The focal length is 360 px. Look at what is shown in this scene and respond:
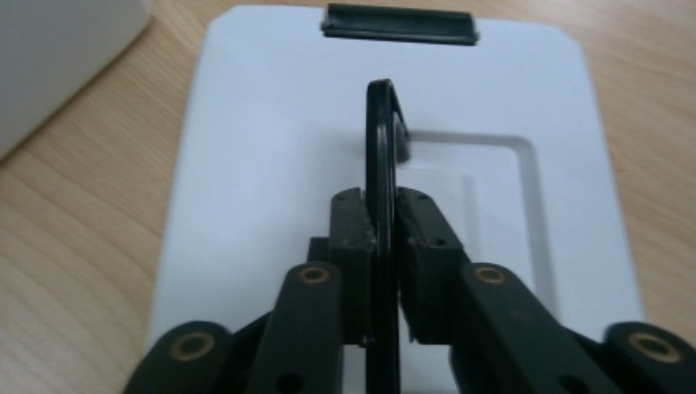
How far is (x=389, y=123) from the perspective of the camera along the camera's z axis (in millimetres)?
101

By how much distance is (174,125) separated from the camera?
169 mm

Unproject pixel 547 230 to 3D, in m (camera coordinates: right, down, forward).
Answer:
(0.089, 0.015, 0.158)

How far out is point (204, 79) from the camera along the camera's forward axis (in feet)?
0.563

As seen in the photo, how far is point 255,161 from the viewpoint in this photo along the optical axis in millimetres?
165

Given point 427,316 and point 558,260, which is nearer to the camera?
point 427,316

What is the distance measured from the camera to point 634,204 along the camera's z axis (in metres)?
0.174

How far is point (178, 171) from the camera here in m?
0.161

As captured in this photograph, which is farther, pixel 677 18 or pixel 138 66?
pixel 677 18

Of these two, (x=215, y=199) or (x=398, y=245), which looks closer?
(x=398, y=245)

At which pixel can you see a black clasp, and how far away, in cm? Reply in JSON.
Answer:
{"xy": [399, 23], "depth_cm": 10.8}

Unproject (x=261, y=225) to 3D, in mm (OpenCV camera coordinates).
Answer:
(-37, 13, 156)

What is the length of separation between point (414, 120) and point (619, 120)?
0.370ft

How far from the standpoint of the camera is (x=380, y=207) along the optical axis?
93 millimetres

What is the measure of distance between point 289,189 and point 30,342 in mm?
118

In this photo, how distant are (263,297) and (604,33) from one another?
233 millimetres

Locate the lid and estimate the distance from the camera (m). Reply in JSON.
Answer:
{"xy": [271, 164], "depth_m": 0.165}

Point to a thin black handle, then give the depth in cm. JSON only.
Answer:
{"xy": [380, 123], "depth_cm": 10.0}

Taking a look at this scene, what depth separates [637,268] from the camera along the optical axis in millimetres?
165

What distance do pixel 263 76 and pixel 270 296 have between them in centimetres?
10.4
